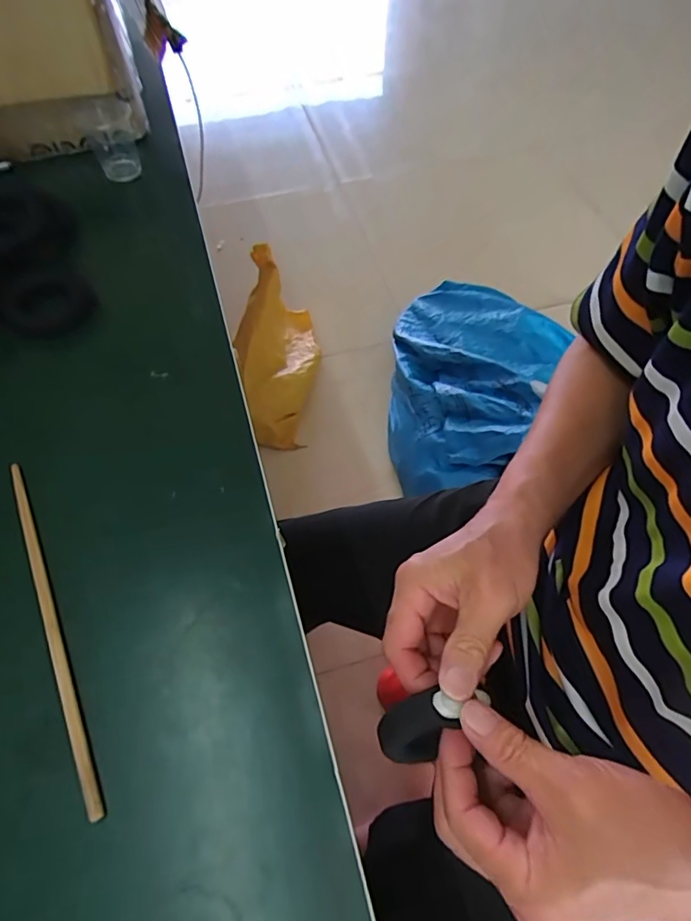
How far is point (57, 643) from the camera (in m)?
0.30
